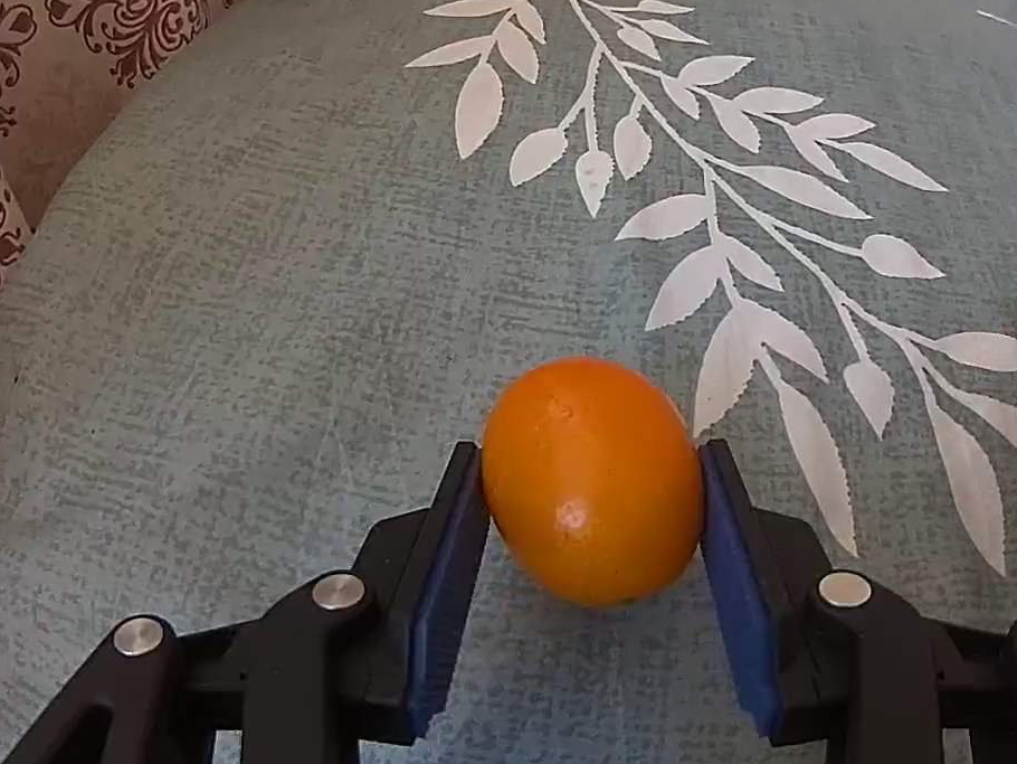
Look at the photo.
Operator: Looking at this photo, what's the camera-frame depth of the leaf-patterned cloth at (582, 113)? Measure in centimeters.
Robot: 24.7 cm.
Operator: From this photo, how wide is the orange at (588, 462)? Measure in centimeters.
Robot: 3.5 cm.
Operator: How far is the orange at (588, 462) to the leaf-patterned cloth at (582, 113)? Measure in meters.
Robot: 0.170 m.
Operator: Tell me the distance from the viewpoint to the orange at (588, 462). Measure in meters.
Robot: 0.102 m.
